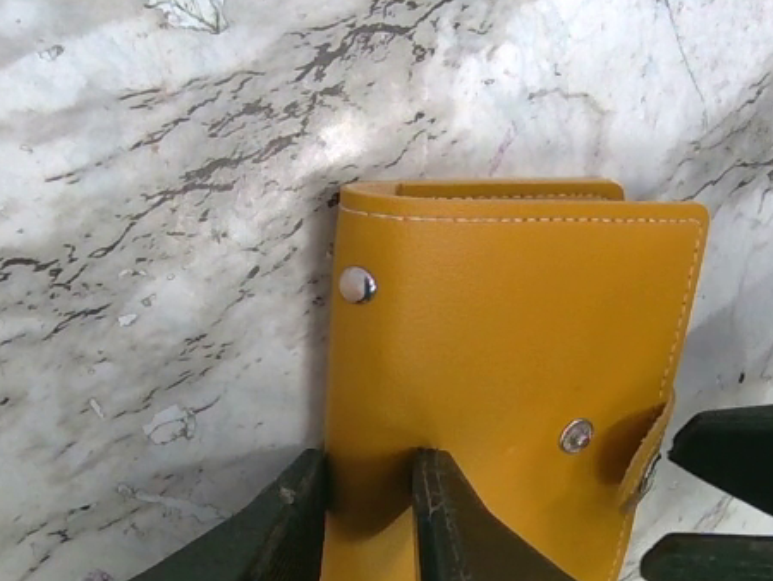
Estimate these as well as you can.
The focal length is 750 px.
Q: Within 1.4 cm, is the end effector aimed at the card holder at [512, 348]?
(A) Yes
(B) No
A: B
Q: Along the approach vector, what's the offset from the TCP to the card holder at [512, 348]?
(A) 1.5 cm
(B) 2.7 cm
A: A
